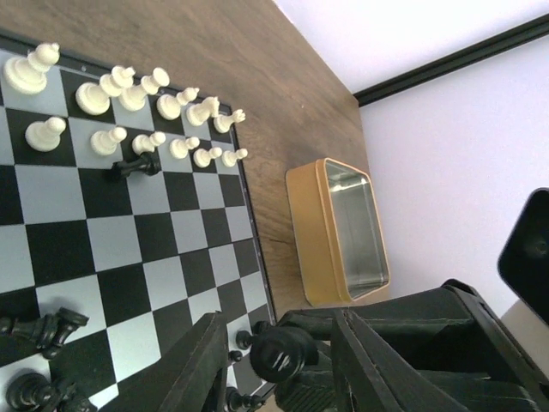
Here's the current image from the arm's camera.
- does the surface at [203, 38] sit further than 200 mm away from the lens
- yes
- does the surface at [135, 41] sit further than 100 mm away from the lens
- yes
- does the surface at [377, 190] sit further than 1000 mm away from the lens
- no
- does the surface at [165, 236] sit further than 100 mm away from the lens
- yes
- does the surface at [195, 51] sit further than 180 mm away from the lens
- yes
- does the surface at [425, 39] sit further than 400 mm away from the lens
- yes
